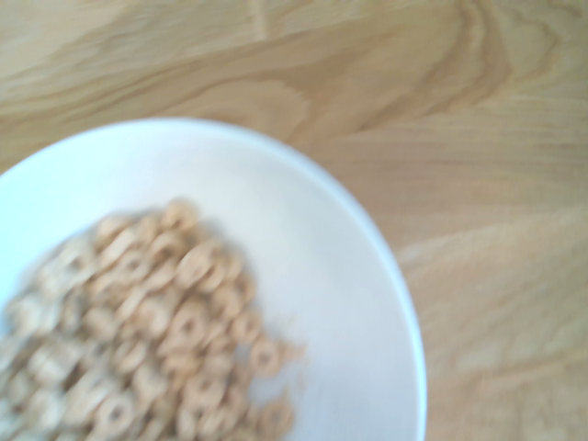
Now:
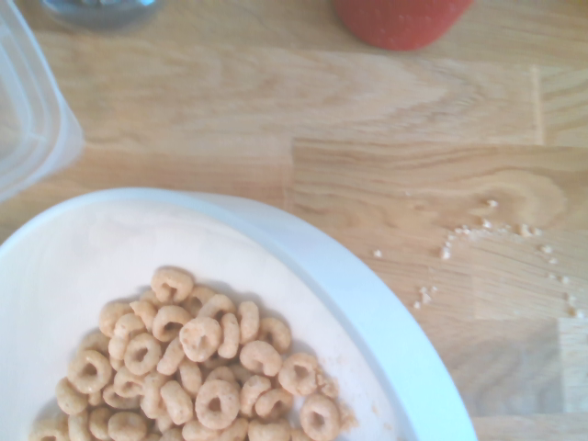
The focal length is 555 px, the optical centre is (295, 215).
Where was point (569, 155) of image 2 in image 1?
[305, 43]
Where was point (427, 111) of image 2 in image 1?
[100, 38]
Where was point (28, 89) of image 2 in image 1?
out of view
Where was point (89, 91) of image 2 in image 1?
out of view
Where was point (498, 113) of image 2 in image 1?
[197, 15]
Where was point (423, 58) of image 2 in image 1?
out of view
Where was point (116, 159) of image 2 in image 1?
out of view
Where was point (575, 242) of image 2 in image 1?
[328, 156]
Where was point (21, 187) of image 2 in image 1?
out of view
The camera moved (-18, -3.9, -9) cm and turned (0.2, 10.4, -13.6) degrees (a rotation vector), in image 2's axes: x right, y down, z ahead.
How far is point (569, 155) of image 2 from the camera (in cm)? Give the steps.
Match in image 1: (305, 43)
Lens distortion: small
Corrected for the turn = (305, 43) rotated by (-0.2, -10.4, 13.6) degrees = (245, 39)
Disparity in x = 245 - 569 = -324 px
Pixels from centre = 245 - 295 = -50 px
Depth = (focal length * move right - pixels from centre * move ahead) / disparity = (555 * (-18) - (-50) * (-9)) / (-324) = (-9990 - 450) / (-324) = -10440 / (-324) = 32.2 cm
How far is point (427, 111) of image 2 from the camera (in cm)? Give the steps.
Match in image 1: (100, 38)
Lens distortion: small
Corrected for the turn = (100, 38) rotated by (-0.2, -10.4, 13.6) degrees = (32, -30)
Disparity in x = 32 - 427 = -395 px
Pixels from centre = 32 - 295 = -263 px
Depth = (focal length * move right - pixels from centre * move ahead) / disparity = (555 * (-18) - (-263) * (-9)) / (-395) = (-9990 - 2367) / (-395) = -12357 / (-395) = 31.3 cm
